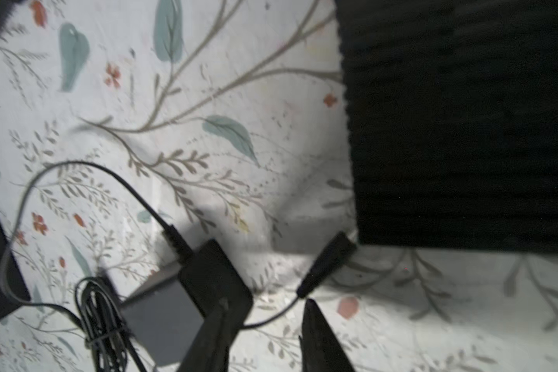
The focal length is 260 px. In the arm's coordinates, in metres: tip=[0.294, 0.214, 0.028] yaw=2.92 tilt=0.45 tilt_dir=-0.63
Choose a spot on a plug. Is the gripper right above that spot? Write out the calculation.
Plug: at (325, 268)
Going straight down, the gripper lands at: (281, 278)
Offset right in the image ≈ 0.019 m
Offset up in the image ≈ 0.014 m
Image right, in the arm's axes = (cos(yaw), sin(yaw)) = (cos(2.92), sin(2.92)) = (-0.976, 0.220)
Image up, in the arm's axes = (-sin(yaw), cos(yaw)) = (-0.220, -0.976)
Move = offset right · image right + offset up · image up = 0.019 · (-0.976, 0.220) + 0.014 · (-0.220, -0.976) = (-0.022, -0.009) m
New position = tip + move = (0.294, 0.214) + (-0.022, -0.009) = (0.272, 0.205) m
Distance to move = √((-0.022)² + (-0.009)²) = 0.024 m
Lined up (within 0.02 m)? 0.024 ≥ 0.02, so no
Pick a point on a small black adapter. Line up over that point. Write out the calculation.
Small black adapter: at (217, 280)
Going straight down, the gripper lands at: (281, 278)
Offset right in the image ≈ -0.024 m
Offset up in the image ≈ 0.000 m
Image right, in the arm's axes = (cos(yaw), sin(yaw)) = (cos(2.92), sin(2.92)) = (-0.976, 0.220)
Image up, in the arm's axes = (-sin(yaw), cos(yaw)) = (-0.220, -0.976)
Move = offset right · image right + offset up · image up = -0.024 · (-0.976, 0.220) + 0.000 · (-0.220, -0.976) = (0.023, -0.005) m
New position = tip + move = (0.294, 0.214) + (0.023, -0.005) = (0.317, 0.209) m
Distance to move = √(0.023² + (-0.005)²) = 0.024 m
Lined up before moving (within 0.02 m)? 0.024 ≥ 0.02, so no
